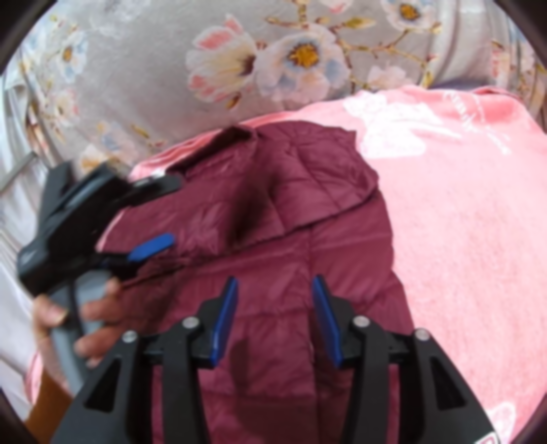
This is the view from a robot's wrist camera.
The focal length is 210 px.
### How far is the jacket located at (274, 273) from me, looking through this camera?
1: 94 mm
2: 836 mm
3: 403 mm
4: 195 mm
4

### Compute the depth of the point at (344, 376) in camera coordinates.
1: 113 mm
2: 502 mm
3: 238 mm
1

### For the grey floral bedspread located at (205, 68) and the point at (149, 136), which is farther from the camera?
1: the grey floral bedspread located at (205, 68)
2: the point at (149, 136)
2

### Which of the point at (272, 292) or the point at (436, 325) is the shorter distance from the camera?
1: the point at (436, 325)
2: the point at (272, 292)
1

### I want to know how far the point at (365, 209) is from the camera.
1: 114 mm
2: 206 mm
2

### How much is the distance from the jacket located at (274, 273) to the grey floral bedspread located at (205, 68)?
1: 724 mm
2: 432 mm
2

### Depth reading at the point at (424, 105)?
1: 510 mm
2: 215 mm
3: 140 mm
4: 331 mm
4

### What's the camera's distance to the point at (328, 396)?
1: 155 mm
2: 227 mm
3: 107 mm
3

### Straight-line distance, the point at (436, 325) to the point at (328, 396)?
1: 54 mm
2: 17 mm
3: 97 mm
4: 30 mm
3

